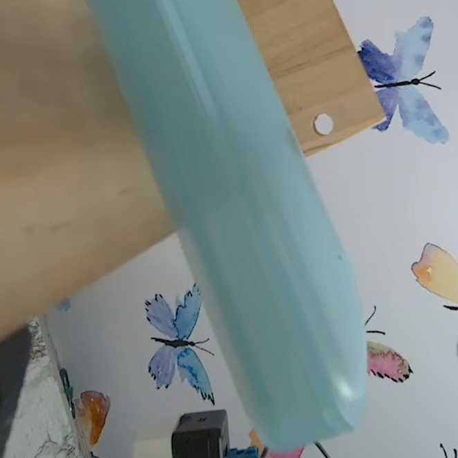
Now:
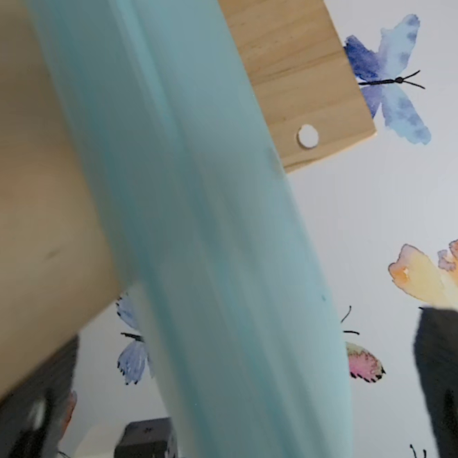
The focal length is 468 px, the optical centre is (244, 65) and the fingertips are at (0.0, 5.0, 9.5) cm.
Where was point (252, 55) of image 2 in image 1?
[270, 52]
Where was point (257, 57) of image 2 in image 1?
[275, 55]
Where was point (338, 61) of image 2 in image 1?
[349, 55]
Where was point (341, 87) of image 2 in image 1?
[351, 77]
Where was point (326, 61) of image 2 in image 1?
[337, 55]
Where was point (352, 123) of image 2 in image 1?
[362, 110]
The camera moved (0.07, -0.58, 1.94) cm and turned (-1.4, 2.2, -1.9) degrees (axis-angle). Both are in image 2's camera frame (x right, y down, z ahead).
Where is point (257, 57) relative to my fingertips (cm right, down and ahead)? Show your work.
In image 1: (275, 55)
Lens distortion: small
With the camera's turn undone = (275, 55) rotated by (1.4, -2.2, 1.9) degrees = (258, 44)
Shift in y = 44 − 57 = -13 px
Pixels from centre = 44 − 65 = -21 px
Depth = (focal length × move down − pixels from centre × move ahead) / shift = (468 × (-0.58) − (-21) × 1.94) / (-13) = (-271.44 − (-40.74)) / (-13) = -230.7 / (-13) = 17.7 cm
Right of the camera = (x − centre x) × depth / focal length = (257 − 244) × 17.7 / 468 = 0.5 cm
Down from the camera = (y − centre y) × depth / focal length = (57 − 65) × 17.7 / 468 = -0.3 cm
Offset = (right, down, depth) − fingertips = (0.5, -0.3, 17.7) − (0.0, 5.0, 9.5) = (0.5, -5.3, 8.2) cm
Between the fingers? no
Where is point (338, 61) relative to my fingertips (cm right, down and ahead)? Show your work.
In image 1: (349, 55)
Lens distortion: small
With the camera's turn undone = (349, 55) rotated by (1.4, -2.2, 1.9) degrees = (331, 47)
Shift in y = 47 − 61 = -14 px
Pixels from centre = 47 − 65 = -18 px
Depth = (focal length × move down − pixels from centre × move ahead) / shift = (468 × (-0.58) − (-18) × 1.94) / (-14) = (-271.44 − (-34.92)) / (-14) = -236.52 / (-14) = 16.9 cm
Right of the camera = (x − centre x) × depth / focal length = (338 − 244) × 16.9 / 468 = 3.4 cm
Down from the camera = (y − centre y) × depth / focal length = (61 − 65) × 16.9 / 468 = -0.1 cm
Offset = (right, down, depth) − fingertips = (3.4, -0.1, 16.9) − (0.0, 5.0, 9.5) = (3.4, -5.1, 7.4) cm
Between the fingers? no
